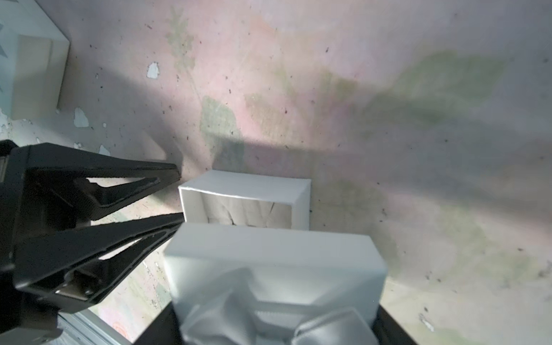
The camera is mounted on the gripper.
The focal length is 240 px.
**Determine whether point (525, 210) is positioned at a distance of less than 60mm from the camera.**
nope

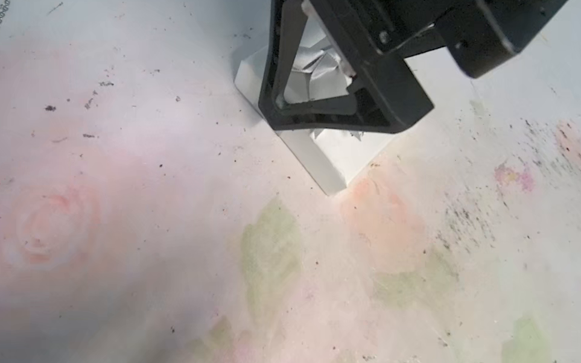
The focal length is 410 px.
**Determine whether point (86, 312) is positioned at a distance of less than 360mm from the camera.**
yep

